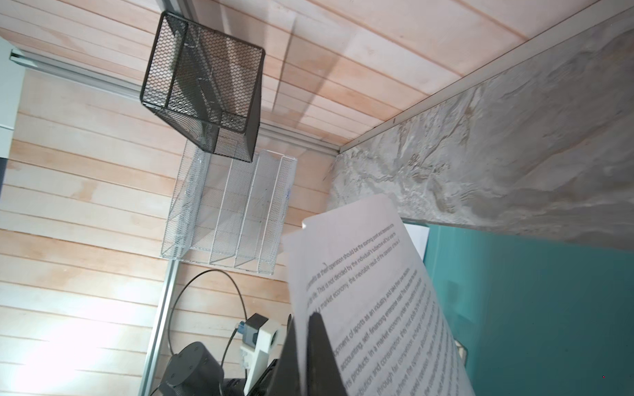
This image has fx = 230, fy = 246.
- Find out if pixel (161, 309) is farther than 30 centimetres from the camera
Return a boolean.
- true
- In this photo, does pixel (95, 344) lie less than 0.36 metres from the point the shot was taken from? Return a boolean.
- false
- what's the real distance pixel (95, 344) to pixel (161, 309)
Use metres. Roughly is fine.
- 0.22 metres
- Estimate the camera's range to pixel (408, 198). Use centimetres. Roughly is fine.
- 36 centimetres
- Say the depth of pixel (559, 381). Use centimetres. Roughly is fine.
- 17 centimetres
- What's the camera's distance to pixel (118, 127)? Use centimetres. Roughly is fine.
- 65 centimetres
